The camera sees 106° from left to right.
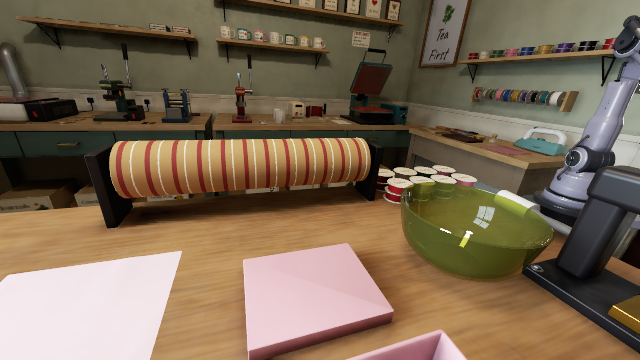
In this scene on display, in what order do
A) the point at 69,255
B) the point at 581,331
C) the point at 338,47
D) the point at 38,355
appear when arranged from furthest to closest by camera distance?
the point at 338,47, the point at 69,255, the point at 581,331, the point at 38,355

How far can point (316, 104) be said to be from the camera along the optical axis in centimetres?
261.6

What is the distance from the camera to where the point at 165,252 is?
1.577 feet

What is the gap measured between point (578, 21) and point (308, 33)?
1937 millimetres

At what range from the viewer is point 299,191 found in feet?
2.568

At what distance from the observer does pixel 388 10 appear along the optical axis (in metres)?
2.396

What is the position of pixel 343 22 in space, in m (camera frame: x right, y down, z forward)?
(0.233, -1.563, 2.402)

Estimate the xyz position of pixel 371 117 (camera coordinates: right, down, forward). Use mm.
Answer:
(481, -583, 2258)

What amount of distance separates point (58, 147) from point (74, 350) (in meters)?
1.875

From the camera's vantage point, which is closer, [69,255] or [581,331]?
[581,331]

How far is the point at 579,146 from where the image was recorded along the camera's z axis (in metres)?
0.727

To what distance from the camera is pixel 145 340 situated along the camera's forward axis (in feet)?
1.051

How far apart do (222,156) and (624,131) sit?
200.0cm

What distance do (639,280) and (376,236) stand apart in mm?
518

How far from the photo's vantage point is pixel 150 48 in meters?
2.016

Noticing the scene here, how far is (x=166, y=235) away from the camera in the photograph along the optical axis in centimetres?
53.1

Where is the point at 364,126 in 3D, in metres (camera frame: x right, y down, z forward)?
(0.393, -0.472, 2.137)

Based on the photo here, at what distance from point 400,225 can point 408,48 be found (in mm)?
2736

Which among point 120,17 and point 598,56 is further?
point 120,17

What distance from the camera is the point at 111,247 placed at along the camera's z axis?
0.485 meters

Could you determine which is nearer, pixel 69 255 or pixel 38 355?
pixel 38 355

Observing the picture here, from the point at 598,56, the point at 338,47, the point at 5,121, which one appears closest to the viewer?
the point at 598,56

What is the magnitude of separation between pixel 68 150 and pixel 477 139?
274.9 cm
